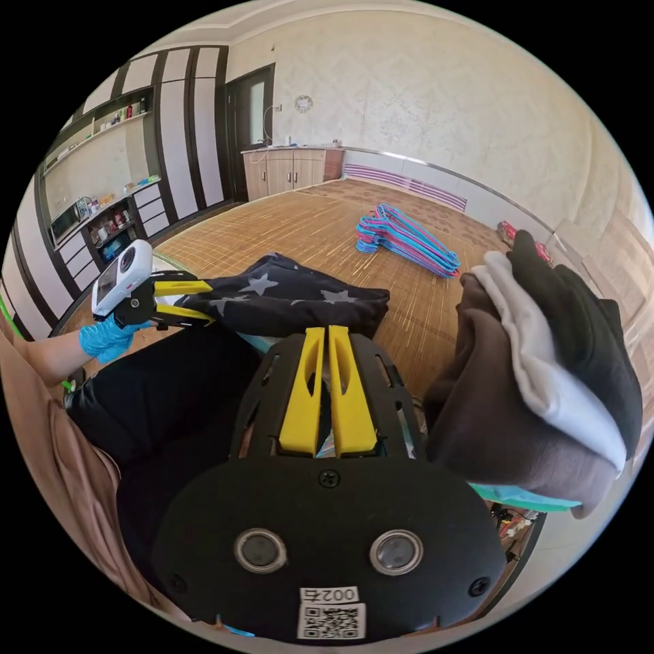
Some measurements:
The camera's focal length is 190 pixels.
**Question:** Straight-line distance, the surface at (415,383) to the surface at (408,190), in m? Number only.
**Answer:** 1.96

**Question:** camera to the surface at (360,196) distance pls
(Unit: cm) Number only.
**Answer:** 115

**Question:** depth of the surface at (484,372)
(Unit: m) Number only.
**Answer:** 0.09

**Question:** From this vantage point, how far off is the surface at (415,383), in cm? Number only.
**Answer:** 32

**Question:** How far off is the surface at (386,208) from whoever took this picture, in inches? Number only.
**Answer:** 26

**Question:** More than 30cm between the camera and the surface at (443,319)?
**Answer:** Yes.

